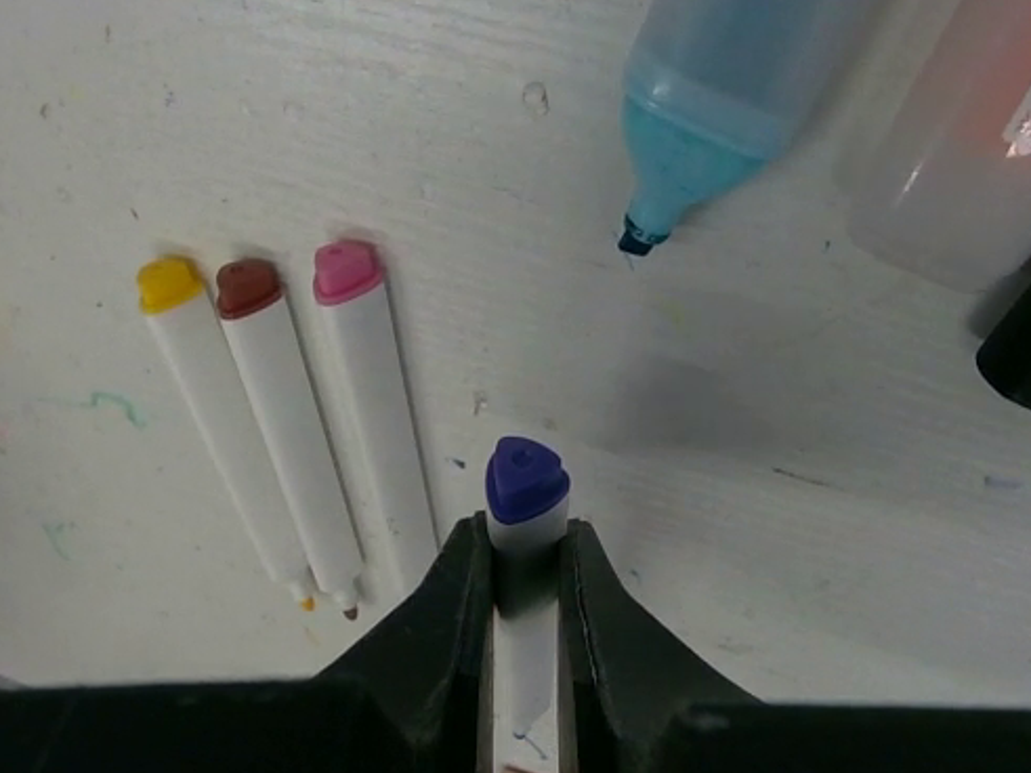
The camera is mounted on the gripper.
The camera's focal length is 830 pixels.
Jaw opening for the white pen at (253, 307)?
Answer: 12 mm
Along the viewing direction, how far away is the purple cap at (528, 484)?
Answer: 125 mm
